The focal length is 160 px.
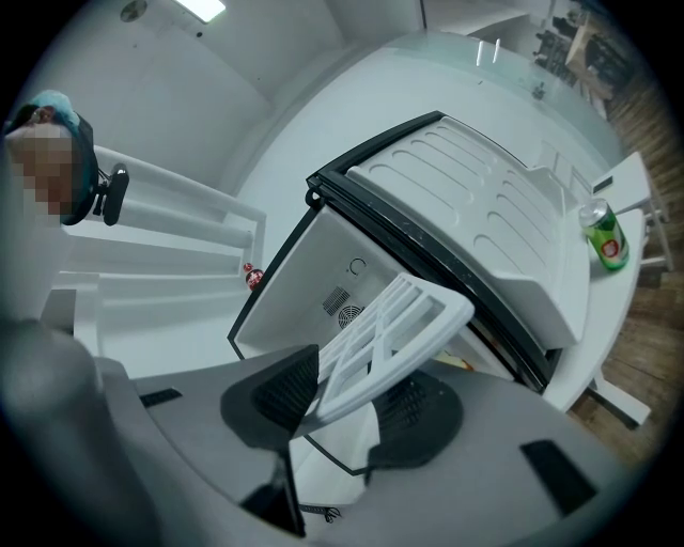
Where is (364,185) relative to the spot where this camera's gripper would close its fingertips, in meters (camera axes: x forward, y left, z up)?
(0.090, -0.035, 0.165)

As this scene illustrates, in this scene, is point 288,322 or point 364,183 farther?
point 288,322

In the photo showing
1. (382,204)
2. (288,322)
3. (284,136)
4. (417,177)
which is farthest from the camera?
(284,136)

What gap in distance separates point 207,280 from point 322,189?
1.125 m

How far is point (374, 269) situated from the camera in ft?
1.405

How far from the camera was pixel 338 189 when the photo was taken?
202 millimetres

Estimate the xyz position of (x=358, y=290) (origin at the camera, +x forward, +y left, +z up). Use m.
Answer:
(0.441, -0.042, -0.055)

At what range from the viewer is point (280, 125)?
1121 millimetres

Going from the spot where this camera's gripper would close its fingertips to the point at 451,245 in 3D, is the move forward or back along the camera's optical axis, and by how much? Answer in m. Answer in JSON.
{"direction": "forward", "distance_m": 0.054}

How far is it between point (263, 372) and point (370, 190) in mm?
213

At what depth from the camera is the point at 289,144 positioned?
1019 millimetres

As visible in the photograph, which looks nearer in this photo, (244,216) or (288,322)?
(288,322)

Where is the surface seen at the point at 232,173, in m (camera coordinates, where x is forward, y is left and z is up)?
(1.310, 1.134, 0.990)

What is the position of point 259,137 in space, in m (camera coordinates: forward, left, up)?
(1.235, 0.846, 1.339)

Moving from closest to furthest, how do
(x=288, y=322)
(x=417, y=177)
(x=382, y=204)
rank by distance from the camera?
(x=382, y=204)
(x=417, y=177)
(x=288, y=322)

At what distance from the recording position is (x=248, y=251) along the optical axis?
43.12 inches

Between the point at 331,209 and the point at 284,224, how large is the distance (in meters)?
0.799

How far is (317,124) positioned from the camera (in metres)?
0.922

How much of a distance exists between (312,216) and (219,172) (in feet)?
6.110

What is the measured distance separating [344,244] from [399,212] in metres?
0.230

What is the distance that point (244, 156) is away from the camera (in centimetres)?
128.9

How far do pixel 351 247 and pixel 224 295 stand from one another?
0.965 m

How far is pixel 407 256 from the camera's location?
178 mm

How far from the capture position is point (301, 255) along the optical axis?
30.5cm

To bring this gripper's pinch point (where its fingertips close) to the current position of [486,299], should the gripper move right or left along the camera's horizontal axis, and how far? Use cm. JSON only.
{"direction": "right", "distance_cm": 15.9}

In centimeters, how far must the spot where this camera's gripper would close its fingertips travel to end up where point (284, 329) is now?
40.5

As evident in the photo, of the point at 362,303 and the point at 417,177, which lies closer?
the point at 417,177
